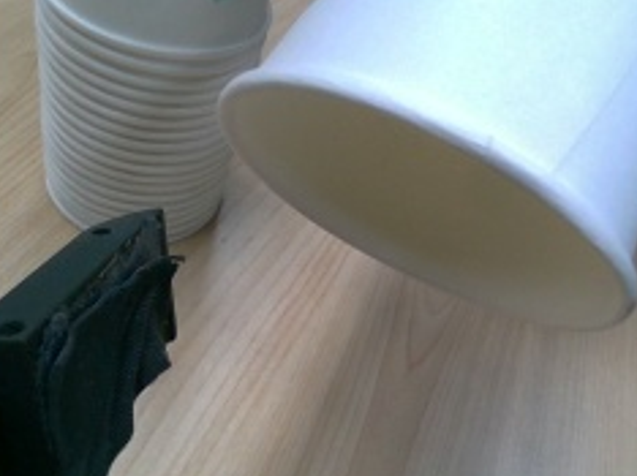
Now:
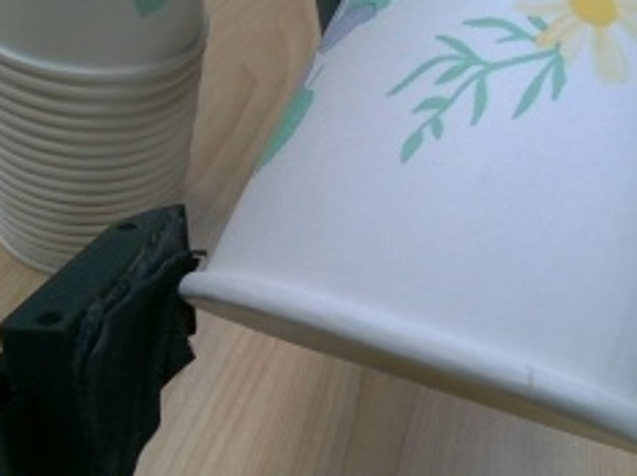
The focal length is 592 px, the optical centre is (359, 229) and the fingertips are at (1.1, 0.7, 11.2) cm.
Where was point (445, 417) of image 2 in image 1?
[457, 415]
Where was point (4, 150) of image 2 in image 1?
[69, 114]
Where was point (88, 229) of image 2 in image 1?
[135, 198]
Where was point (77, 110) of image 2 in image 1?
[141, 82]
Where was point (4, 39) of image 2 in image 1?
[84, 10]
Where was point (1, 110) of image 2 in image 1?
[71, 75]
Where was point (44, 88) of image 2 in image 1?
[114, 59]
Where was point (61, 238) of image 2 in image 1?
[109, 202]
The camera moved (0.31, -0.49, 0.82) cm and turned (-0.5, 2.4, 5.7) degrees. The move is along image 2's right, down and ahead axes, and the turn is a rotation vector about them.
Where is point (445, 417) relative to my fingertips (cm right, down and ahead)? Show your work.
Same point in image 1: (457, 415)
Lens distortion: small
Without the rotation = (457, 415) rotated by (0.5, -2.4, -5.7) degrees = (449, 399)
Shift in y = 399 − 417 = -18 px
Pixels from centre = 399 − 229 = 170 px
Depth = (focal length × move down − pixels from centre × move ahead) / shift = (592 × (-0.49) − 170 × 0.82) / (-18) = (-290.08 − 139.4) / (-18) = -429.48 / (-18) = 23.9 cm
Right of the camera = (x − centre x) × depth / focal length = (445 − 359) × 23.9 / 592 = 3.5 cm
Down from the camera = (y − centre y) × depth / focal length = (417 − 229) × 23.9 / 592 = 7.6 cm
From the fingertips = (right, down, depth) − fingertips = (3.5, 7.6, 23.9) − (1.1, 0.7, 11.2) = (2.4, 6.9, 12.7) cm
Between the fingers? no
